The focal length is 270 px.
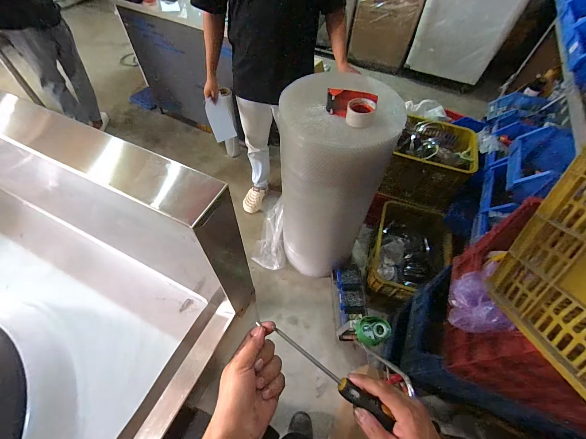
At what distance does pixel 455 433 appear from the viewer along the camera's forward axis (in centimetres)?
85.6

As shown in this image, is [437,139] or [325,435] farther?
[437,139]

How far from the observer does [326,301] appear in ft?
5.037

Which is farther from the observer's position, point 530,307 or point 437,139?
point 437,139

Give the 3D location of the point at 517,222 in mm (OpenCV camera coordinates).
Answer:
(583, 9, 708)

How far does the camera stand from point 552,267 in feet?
1.561

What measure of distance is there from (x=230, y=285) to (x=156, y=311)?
0.629ft

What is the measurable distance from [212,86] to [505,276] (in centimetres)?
133.3

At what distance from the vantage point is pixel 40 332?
39.3 cm

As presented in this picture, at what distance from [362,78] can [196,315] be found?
94.9cm

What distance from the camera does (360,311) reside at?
4.737 feet

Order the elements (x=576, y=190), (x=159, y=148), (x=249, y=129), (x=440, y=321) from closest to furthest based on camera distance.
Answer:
(x=576, y=190) < (x=440, y=321) < (x=249, y=129) < (x=159, y=148)

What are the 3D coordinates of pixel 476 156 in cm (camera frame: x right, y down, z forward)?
(91.1, -31.1, 134.9)

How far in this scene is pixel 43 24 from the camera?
1672 millimetres

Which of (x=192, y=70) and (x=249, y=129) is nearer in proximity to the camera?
(x=249, y=129)

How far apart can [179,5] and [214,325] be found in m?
2.149

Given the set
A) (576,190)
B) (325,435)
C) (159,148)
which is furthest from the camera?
(159,148)

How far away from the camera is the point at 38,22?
165.5cm

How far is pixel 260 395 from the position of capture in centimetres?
34.6

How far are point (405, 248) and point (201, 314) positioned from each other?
4.602ft

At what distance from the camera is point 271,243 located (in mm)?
1664

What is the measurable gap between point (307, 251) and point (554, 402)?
3.334ft

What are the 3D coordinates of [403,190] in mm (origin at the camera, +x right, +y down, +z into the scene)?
(628, -161, 1540)
